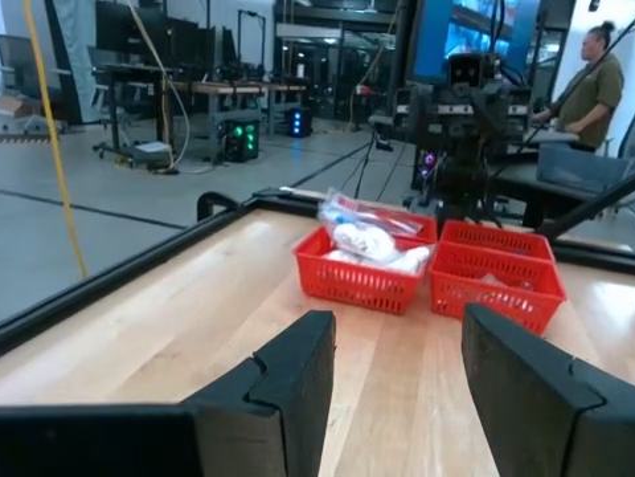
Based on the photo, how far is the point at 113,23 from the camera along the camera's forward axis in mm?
4140

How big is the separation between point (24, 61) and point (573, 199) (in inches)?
244.54

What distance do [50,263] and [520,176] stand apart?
2.413 meters

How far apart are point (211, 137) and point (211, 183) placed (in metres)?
0.877

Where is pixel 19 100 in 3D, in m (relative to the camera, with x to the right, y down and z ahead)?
(-3.542, -1.650, 5.433)

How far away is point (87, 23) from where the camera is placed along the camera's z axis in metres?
4.892

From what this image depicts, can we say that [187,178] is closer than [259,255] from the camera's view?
No

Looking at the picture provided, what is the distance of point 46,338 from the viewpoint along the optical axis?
1.361 feet

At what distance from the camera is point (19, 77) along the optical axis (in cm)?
532.6

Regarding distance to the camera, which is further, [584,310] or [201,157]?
[201,157]

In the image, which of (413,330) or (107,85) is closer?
(413,330)

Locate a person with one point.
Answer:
(592, 80)

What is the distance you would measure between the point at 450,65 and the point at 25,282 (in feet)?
7.684

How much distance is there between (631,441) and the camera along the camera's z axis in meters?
0.046

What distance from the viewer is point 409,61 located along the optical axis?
3.998 feet

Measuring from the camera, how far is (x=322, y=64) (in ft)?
17.620

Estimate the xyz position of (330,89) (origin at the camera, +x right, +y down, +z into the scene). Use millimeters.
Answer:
(169, -1875, 5422)

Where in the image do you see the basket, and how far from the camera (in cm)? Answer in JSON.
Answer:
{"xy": [367, 281], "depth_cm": 48.4}

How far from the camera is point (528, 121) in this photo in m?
0.526
